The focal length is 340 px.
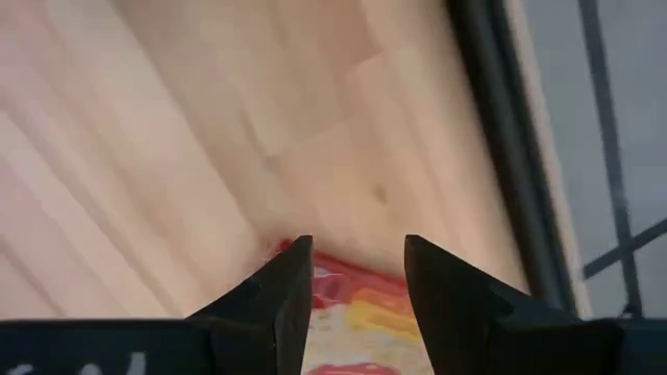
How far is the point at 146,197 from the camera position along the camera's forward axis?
15.3 centimetres

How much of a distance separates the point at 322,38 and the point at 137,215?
118mm

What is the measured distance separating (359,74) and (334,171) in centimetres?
4.9

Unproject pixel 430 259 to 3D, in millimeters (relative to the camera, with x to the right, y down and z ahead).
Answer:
(25, 18, 86)

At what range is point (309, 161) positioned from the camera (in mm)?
168

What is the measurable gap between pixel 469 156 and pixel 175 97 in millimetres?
154

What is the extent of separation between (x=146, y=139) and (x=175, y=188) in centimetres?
2.5

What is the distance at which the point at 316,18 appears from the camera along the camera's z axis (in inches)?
6.03

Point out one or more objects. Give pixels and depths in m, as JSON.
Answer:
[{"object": "flat red popcorn bag", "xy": [349, 311], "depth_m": 0.171}]

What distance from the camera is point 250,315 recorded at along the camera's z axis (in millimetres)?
59

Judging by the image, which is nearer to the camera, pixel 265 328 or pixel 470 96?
pixel 265 328

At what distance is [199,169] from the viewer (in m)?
0.156

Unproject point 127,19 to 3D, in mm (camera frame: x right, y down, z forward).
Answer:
(-83, -69, 135)

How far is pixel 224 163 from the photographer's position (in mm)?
158

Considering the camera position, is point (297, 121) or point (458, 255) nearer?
point (297, 121)

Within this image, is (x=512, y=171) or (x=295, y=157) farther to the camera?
(x=512, y=171)

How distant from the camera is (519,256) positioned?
218 mm

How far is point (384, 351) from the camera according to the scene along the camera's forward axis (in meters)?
0.183
